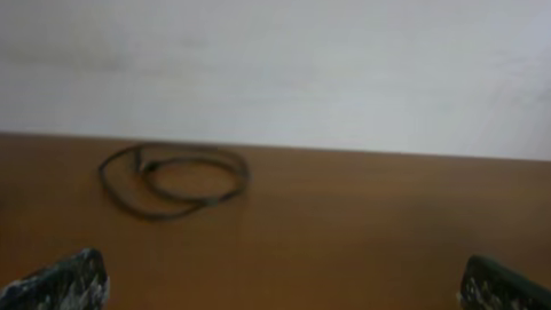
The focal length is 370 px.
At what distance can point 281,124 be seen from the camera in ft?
2.124

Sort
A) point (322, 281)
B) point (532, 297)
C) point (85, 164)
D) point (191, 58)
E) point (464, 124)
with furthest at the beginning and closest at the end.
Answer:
1. point (464, 124)
2. point (191, 58)
3. point (85, 164)
4. point (322, 281)
5. point (532, 297)

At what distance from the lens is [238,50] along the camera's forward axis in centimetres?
58.5

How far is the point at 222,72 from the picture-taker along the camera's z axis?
59.8 centimetres

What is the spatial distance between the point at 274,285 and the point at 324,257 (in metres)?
0.072

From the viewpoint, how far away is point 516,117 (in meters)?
0.688

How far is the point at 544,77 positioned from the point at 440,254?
0.454 m

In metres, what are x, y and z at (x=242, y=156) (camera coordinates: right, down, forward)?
(-0.054, 0.001, 0.619)

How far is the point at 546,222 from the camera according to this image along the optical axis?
529 mm

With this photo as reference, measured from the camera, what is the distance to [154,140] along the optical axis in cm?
63.7

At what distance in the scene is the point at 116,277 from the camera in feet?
1.203

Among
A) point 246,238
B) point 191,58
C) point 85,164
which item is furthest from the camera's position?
point 191,58

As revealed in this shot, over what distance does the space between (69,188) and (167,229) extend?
156mm

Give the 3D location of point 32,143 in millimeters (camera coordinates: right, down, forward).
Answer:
(-371, -18, 582)

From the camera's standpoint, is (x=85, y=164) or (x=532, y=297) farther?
(x=85, y=164)

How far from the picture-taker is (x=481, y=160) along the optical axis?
27.72 inches

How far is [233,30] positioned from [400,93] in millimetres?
306

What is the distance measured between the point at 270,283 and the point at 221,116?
1.083ft

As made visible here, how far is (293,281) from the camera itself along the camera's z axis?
383mm

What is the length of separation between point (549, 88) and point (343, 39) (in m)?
0.418

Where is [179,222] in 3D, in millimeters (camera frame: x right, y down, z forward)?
(-114, 80, 450)

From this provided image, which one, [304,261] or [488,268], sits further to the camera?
[304,261]

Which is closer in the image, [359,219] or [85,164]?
[359,219]
